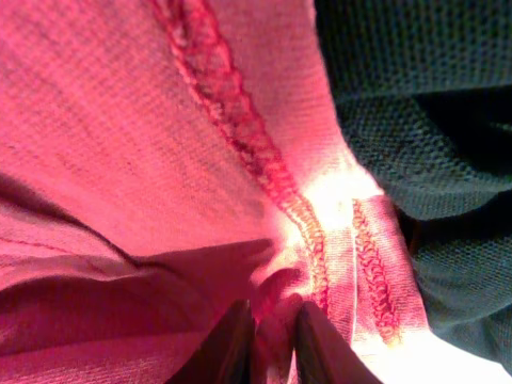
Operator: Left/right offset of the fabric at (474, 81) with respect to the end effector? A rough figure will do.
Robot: 2cm right
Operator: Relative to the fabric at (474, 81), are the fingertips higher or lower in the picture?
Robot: lower
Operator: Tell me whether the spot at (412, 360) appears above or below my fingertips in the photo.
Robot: below
